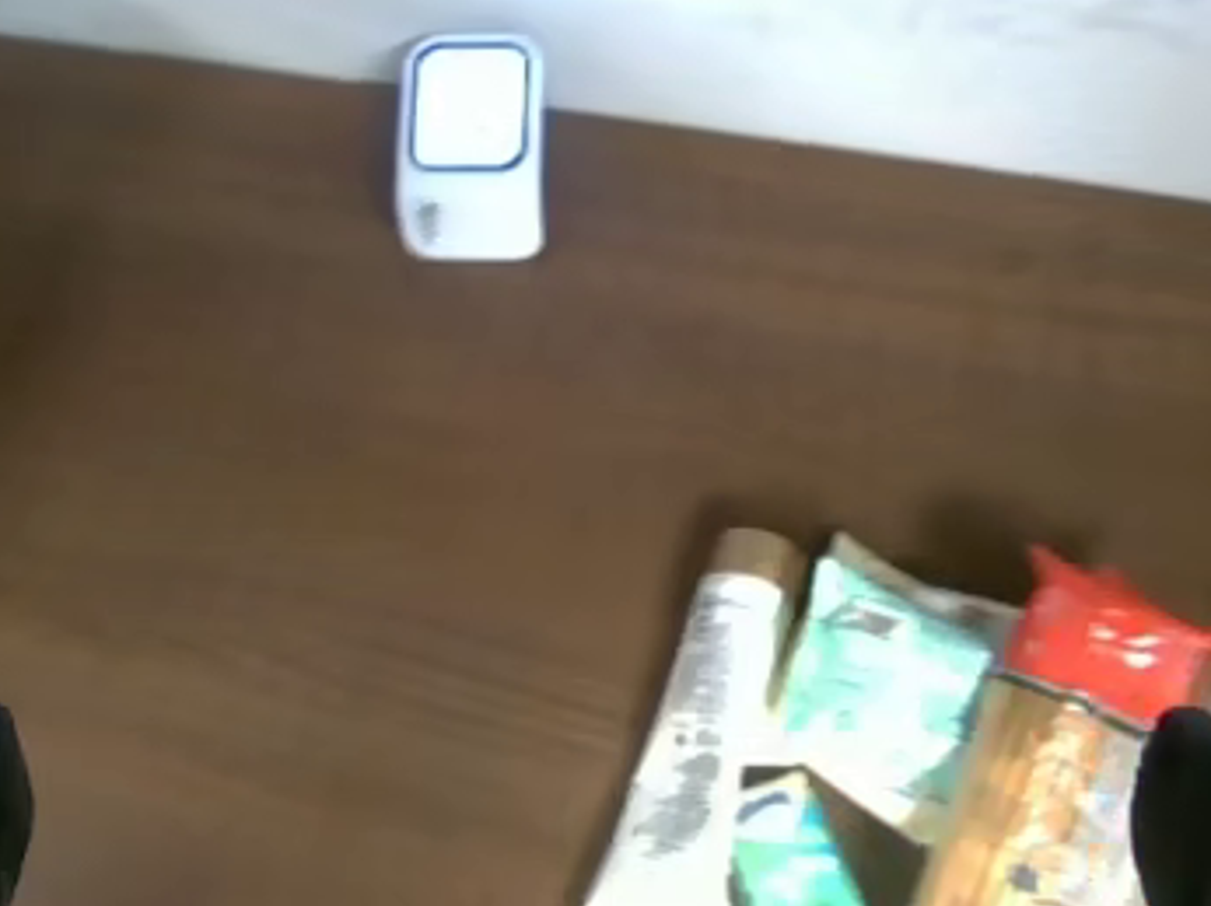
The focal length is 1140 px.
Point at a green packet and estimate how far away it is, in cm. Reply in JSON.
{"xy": [806, 900], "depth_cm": 51.3}
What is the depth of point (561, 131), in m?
0.807
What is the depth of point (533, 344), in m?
0.714
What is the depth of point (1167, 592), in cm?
60.8
